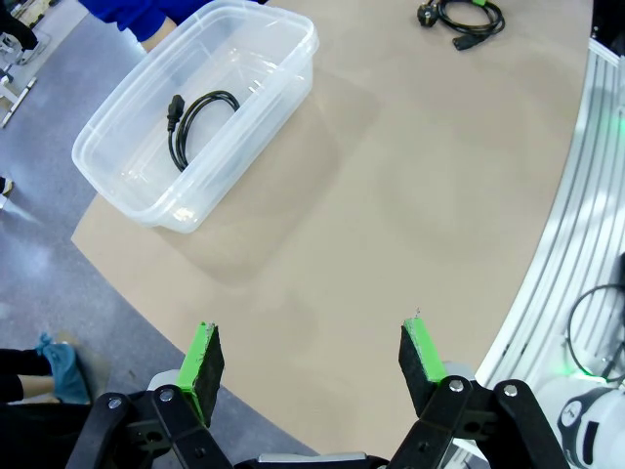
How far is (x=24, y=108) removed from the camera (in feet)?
6.771

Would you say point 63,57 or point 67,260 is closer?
point 67,260

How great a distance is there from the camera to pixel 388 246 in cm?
41.9

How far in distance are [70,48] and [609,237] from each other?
11.509ft

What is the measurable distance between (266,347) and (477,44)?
1.881 ft

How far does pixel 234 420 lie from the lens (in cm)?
115.2

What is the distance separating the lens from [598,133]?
566 mm

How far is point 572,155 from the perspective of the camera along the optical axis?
0.561m

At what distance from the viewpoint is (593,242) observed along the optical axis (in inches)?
20.24

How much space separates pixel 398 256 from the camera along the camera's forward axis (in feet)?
1.359

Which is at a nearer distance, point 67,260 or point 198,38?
point 198,38

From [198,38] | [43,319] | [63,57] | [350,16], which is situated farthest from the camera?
[63,57]

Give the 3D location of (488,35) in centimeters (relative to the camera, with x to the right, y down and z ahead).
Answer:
(30.6, -35.4, 48.4)

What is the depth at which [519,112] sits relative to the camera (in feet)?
1.460

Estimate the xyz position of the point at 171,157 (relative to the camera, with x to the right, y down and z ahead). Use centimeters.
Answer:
(-19.5, -11.6, 45.9)

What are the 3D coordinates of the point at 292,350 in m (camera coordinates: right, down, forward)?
(-0.022, 0.128, 0.401)

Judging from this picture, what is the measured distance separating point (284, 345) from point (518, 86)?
0.517 metres

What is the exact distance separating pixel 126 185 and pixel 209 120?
15.7 cm

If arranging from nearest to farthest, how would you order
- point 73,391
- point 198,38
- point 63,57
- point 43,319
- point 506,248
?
point 506,248 → point 198,38 → point 73,391 → point 43,319 → point 63,57

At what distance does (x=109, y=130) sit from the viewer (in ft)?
1.408

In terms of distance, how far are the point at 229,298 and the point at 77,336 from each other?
149.0cm

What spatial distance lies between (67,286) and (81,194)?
0.510 m

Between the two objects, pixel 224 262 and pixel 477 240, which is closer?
pixel 477 240
